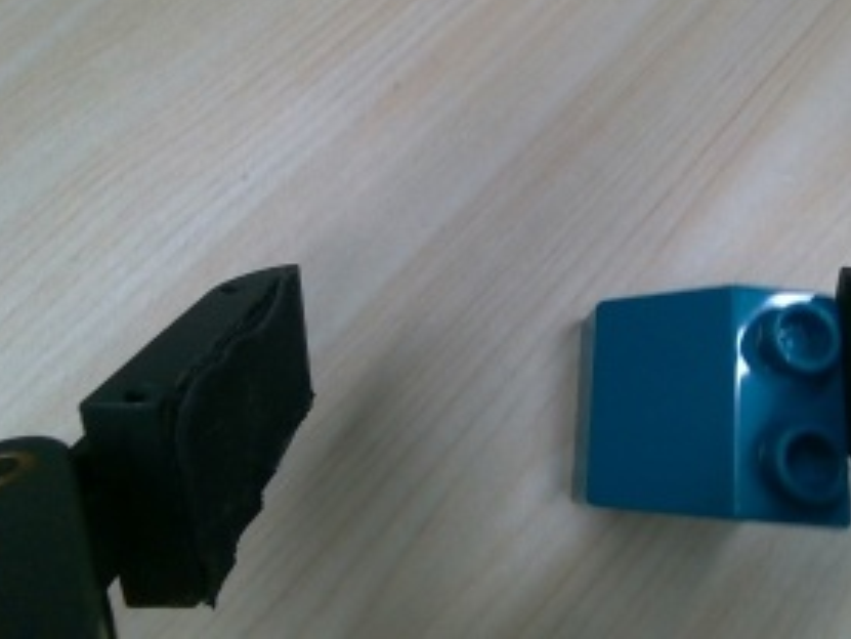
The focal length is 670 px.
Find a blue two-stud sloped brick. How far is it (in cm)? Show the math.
Position in the image: (711, 410)
Edges: (582, 405), (843, 405)
Size in pixels = 843 − 582 = 261 px
Physical size ≈ 3.7 cm
Depth = focal length × physical size ÷ size in pixels = 670 × 3.7 ÷ 261 = 9.5 cm
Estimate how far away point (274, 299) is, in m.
0.084
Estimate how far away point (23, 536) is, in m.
0.053
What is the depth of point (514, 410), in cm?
11.6
